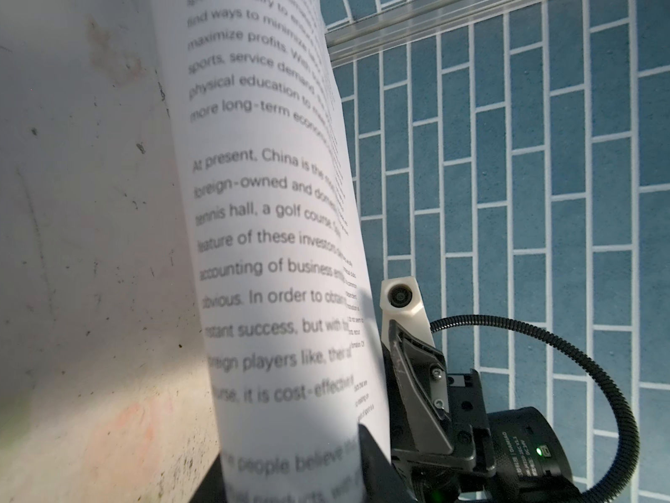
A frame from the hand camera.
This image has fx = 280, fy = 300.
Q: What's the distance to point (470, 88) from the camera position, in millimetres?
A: approximately 453 millimetres
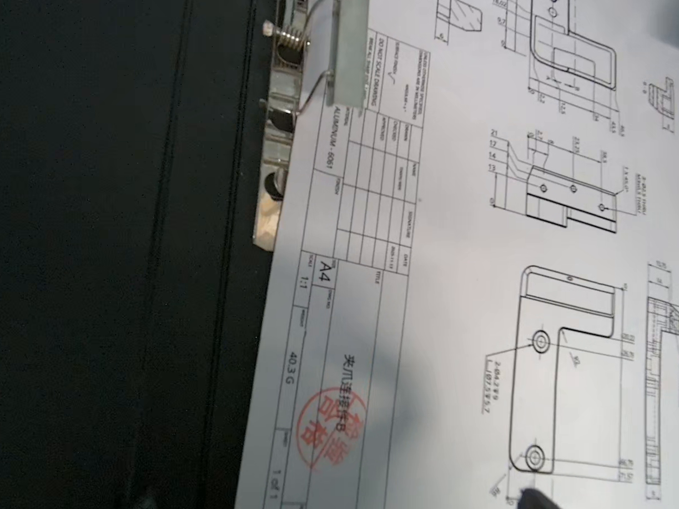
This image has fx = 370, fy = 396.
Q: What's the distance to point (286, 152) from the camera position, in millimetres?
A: approximately 126 millimetres
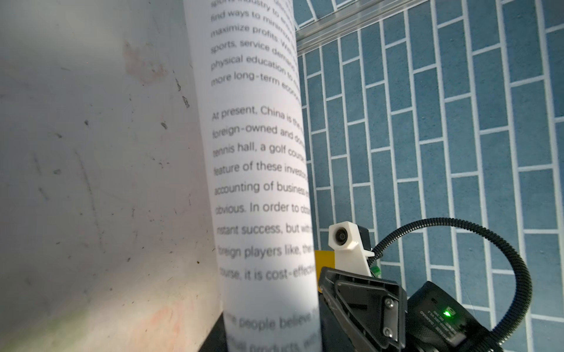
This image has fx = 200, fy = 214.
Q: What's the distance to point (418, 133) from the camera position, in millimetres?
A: approximately 377 millimetres
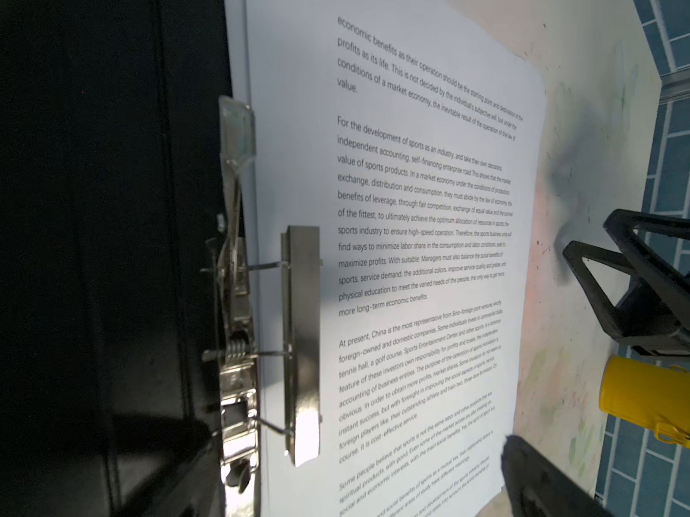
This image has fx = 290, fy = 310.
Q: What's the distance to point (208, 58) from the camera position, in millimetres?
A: approximately 91 millimetres
